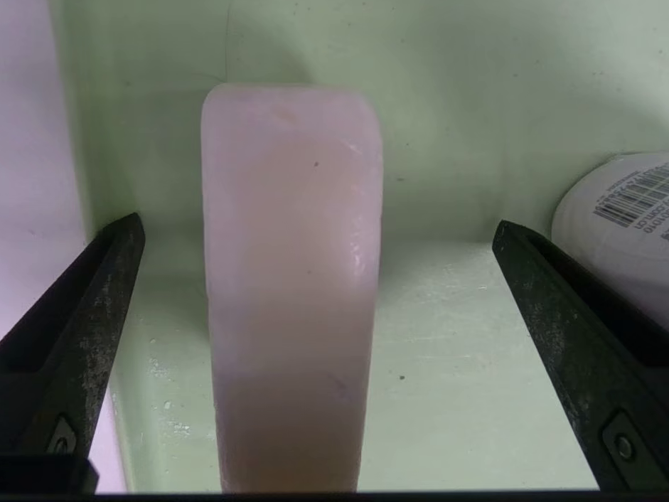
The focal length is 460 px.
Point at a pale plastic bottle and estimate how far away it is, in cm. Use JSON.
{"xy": [293, 158], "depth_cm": 6.9}
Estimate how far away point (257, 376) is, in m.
0.079
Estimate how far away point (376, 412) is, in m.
0.155
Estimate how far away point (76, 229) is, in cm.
13.1
